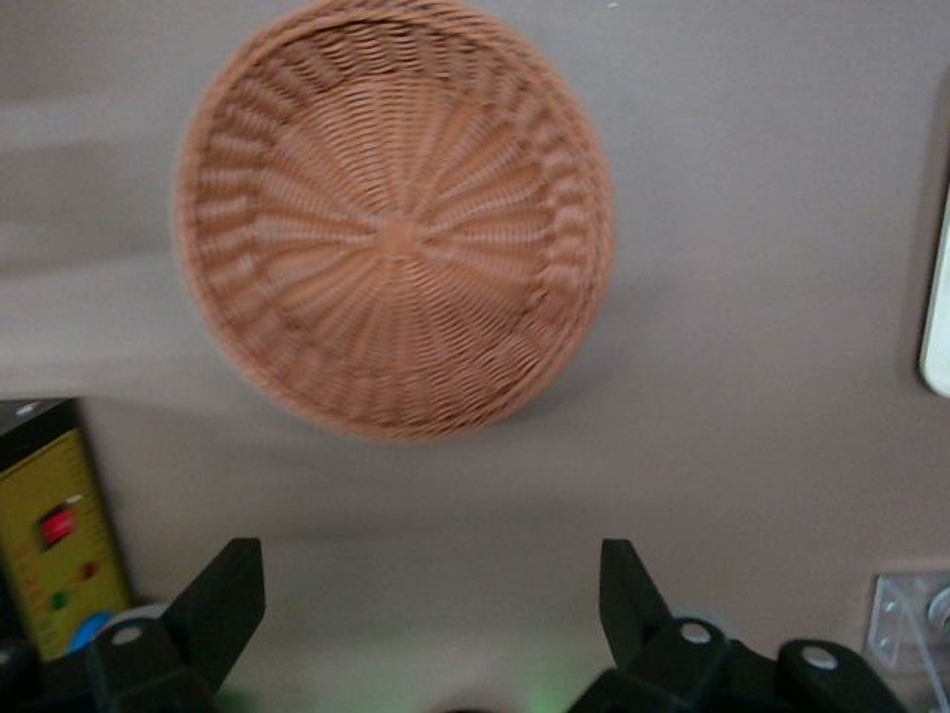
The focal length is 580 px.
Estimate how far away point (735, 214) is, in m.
0.428
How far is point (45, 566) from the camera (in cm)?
42.9
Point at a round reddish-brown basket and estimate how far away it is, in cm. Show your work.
Pixel: (394, 211)
Endpoints: (177, 220), (612, 220)
Apparent span = 612 - 177 = 435 px
Physical span ≈ 28.9 cm
Distance = focal length × physical span / apparent span = 580 × 28.9 / 435 = 38.5 cm
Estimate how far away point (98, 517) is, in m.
0.491
